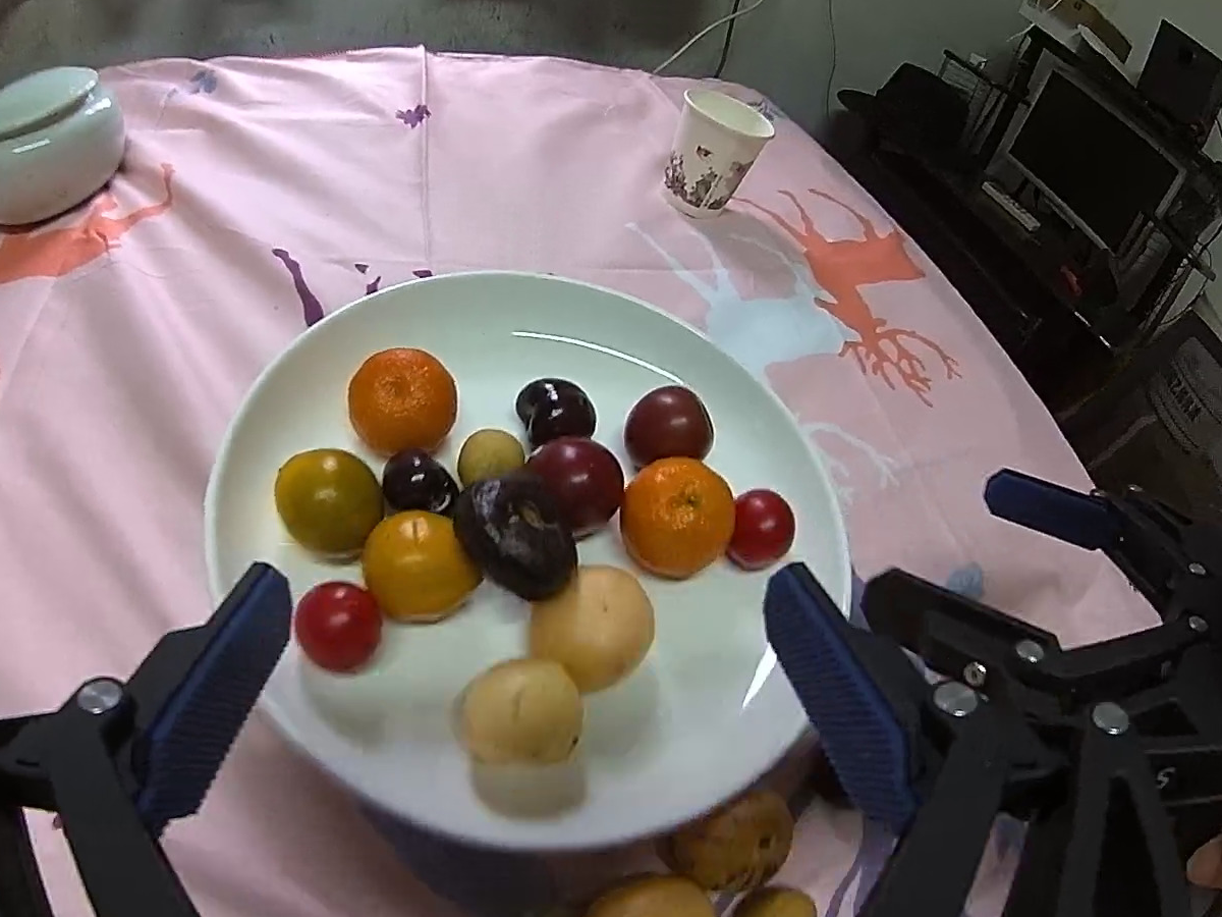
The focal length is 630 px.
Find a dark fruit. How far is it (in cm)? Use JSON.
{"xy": [578, 470], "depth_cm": 23.2}
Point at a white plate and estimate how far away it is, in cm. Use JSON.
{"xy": [709, 714], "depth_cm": 20.6}
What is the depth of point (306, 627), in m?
0.182
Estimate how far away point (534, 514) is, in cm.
20.2
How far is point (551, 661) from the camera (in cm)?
18.9
